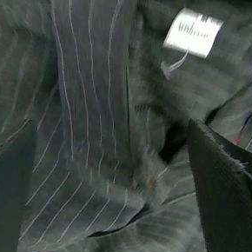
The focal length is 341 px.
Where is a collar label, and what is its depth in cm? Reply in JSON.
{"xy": [195, 33], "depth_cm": 16.5}
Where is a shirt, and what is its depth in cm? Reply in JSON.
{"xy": [85, 93], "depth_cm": 14.1}
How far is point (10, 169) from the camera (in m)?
0.109
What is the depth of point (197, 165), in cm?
12.5
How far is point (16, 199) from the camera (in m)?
0.116
